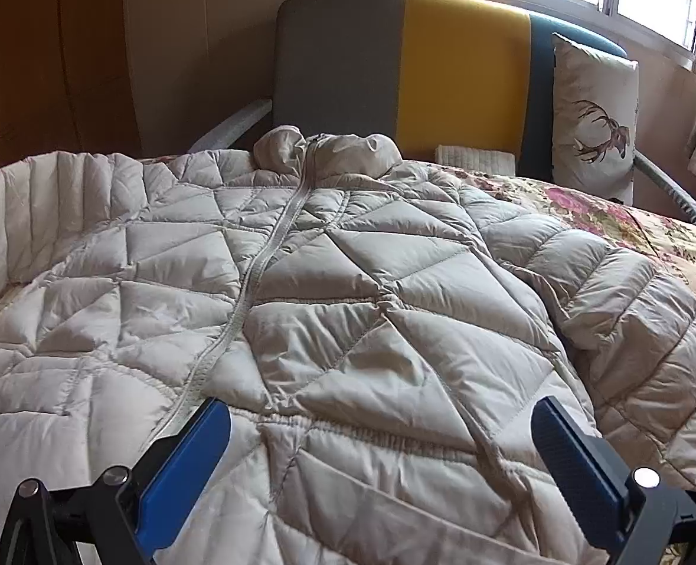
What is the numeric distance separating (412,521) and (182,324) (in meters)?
0.169

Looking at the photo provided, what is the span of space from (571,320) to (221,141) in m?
0.761

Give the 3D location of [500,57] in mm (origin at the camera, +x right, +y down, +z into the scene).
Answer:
(433, -680, 869)

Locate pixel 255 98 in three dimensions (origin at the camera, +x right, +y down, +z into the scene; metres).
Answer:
(-0.377, -0.729, 1.291)

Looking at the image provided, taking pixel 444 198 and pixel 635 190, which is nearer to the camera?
pixel 444 198

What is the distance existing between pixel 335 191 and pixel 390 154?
9.4cm

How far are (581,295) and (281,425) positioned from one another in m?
0.216

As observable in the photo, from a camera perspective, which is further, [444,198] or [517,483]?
[444,198]

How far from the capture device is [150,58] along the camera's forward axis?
1.257m

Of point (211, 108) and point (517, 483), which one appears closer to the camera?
point (517, 483)

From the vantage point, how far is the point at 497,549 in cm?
9.5

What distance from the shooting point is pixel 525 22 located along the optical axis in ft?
2.636

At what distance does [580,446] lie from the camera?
71 millimetres

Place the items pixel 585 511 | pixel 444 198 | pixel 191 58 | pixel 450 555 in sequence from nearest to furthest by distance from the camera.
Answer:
pixel 585 511
pixel 450 555
pixel 444 198
pixel 191 58

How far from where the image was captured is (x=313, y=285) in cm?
21.9

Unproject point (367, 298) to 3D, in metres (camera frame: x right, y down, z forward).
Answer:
(0.011, 0.009, 0.202)

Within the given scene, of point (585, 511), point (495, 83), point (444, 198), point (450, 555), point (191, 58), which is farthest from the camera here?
point (191, 58)

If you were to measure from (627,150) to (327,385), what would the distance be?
115.3cm

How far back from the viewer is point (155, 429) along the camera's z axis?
0.477 ft

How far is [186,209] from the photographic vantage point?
0.323 meters

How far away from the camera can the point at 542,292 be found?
9.18 inches

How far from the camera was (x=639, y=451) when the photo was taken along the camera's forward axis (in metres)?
0.156

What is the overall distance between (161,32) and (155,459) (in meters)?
1.783
